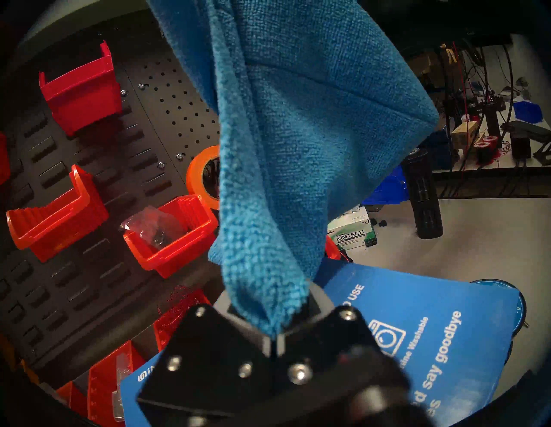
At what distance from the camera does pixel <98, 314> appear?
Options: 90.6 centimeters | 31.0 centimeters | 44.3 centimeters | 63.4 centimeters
31.0 centimeters
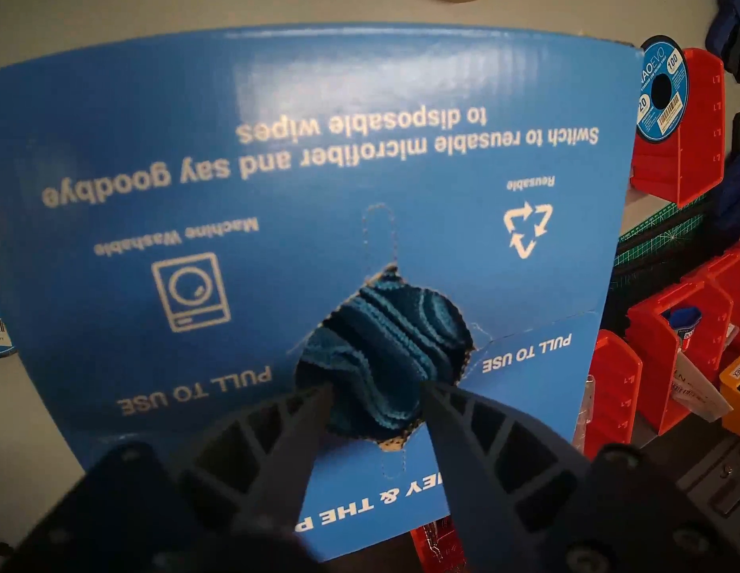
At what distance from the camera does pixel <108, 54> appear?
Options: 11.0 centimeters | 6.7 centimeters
6.7 centimeters
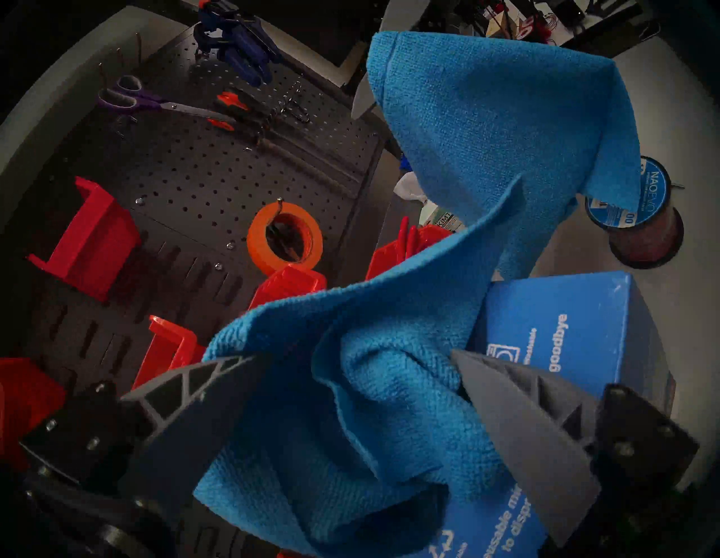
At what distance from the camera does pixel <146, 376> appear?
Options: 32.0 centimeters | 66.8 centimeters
32.0 centimeters
